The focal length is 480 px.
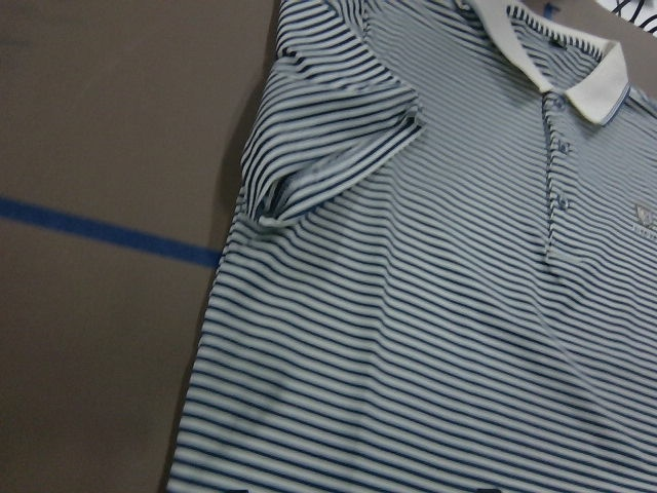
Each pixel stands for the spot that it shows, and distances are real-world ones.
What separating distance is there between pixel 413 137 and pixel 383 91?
35 millimetres

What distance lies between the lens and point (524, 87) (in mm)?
389

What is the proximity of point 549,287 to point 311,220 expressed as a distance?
0.169m

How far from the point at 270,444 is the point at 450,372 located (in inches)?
4.18

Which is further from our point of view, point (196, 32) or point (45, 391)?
point (196, 32)

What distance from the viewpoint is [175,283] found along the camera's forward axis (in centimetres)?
22.4

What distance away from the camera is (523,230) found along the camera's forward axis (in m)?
0.325

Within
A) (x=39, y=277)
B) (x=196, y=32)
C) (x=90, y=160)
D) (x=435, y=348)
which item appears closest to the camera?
(x=39, y=277)

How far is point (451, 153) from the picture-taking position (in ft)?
1.073

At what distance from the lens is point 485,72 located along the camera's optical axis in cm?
38.0

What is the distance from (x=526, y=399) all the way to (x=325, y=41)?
9.88 inches

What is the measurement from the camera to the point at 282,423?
21.6 cm

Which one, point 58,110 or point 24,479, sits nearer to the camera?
point 24,479

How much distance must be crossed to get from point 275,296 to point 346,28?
19.3cm

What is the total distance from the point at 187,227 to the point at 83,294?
0.183 feet

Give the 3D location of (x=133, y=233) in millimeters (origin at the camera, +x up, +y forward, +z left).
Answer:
(7, 226, 92)

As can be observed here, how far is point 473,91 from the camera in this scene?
14.34 inches

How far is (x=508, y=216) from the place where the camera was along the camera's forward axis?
326 mm

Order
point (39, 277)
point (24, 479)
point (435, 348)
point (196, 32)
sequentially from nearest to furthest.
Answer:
point (24, 479) < point (39, 277) < point (435, 348) < point (196, 32)

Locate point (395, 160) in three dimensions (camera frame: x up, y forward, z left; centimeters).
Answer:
(5.6, 30.5, -4.3)

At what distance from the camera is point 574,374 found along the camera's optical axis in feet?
0.963

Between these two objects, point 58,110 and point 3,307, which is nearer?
point 3,307

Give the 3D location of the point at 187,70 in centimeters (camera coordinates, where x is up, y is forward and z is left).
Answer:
(10.2, 27.2, 8.1)
